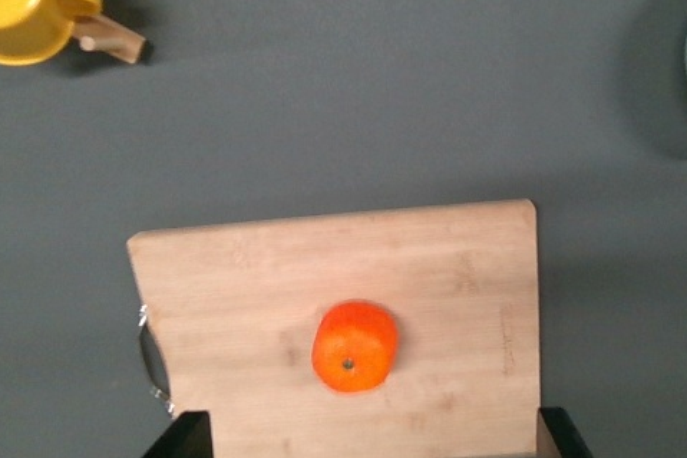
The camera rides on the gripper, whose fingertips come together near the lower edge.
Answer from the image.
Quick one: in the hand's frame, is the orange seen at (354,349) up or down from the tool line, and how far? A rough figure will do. The gripper should go 0.05 metres down.
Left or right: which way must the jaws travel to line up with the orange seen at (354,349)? Left, that's it.
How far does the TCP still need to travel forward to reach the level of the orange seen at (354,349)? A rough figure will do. 0.25 metres or so.
